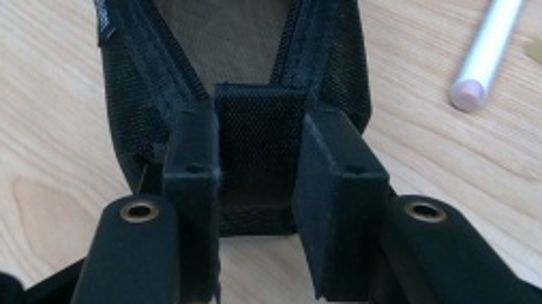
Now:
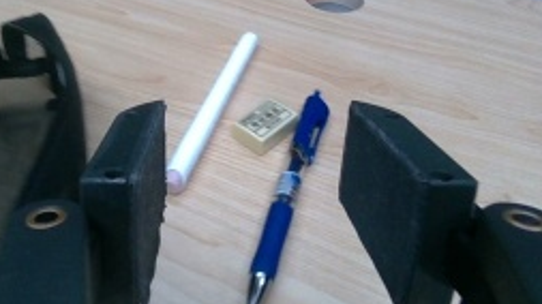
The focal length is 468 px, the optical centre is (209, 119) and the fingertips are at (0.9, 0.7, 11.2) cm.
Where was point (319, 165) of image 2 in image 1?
out of view
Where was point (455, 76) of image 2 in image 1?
out of view
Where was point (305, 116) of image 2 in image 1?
out of view
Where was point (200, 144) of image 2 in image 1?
[498, 56]
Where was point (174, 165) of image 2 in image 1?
[471, 76]
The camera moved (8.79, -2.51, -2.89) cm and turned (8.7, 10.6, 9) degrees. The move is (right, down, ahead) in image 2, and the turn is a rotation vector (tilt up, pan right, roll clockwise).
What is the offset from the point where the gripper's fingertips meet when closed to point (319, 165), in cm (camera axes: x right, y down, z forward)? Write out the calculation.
Same point in image 1: out of view, so can't triangulate
Depth: about 25.4 cm
Right of the camera = (x - centre x) * depth / focal length = (319 - 209) * 25.4 / 468 = 6.0 cm
Down from the camera = (y - centre y) * depth / focal length = (165 - 119) * 25.4 / 468 = 2.5 cm
Offset = (right, down, depth) - fingertips = (6.0, 2.5, 25.4) - (0.9, 0.7, 11.2) = (5.1, 1.8, 14.2) cm
Would the fingertips close on that exact spot? no
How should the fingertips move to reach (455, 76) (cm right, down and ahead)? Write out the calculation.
Same point in image 1: out of view, so can't triangulate
Depth: about 31.3 cm
Right of the camera = (x - centre x) * depth / focal length = (455 - 209) * 31.3 / 468 = 16.5 cm
Down from the camera = (y - centre y) * depth / focal length = (76 - 119) * 31.3 / 468 = -2.9 cm
Offset = (right, down, depth) - fingertips = (16.5, -2.9, 31.3) - (0.9, 0.7, 11.2) = (15.6, -3.6, 20.1) cm
Would the fingertips close on that exact spot? no
